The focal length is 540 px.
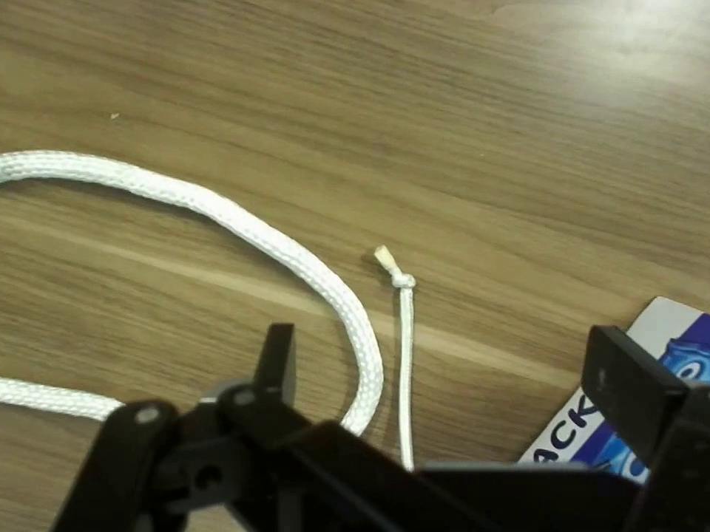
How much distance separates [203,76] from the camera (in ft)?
0.903

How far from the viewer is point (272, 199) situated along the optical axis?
0.954ft

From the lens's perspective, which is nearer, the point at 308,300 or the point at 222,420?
the point at 222,420

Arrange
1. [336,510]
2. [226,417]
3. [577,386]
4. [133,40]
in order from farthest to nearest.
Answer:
[577,386]
[133,40]
[226,417]
[336,510]

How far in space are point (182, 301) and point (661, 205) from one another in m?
0.271

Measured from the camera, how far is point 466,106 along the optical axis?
0.287m

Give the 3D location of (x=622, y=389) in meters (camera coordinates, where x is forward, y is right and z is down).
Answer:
(0.143, 0.069, 0.032)

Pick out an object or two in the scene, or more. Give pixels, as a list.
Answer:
- thin white rope (406, 363)
- thick white rope (299, 262)

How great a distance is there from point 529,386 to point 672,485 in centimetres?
24.9

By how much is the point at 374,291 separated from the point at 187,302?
0.105 metres

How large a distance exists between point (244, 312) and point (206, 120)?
0.345 feet

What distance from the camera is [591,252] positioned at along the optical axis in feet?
1.014

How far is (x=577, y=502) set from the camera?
0.089 m

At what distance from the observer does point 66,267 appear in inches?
11.47

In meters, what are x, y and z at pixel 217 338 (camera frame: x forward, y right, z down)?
(0.305, -0.078, 0.041)

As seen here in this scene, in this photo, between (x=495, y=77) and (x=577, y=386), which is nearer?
(x=495, y=77)

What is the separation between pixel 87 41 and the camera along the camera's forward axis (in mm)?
268

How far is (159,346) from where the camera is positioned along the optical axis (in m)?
0.304
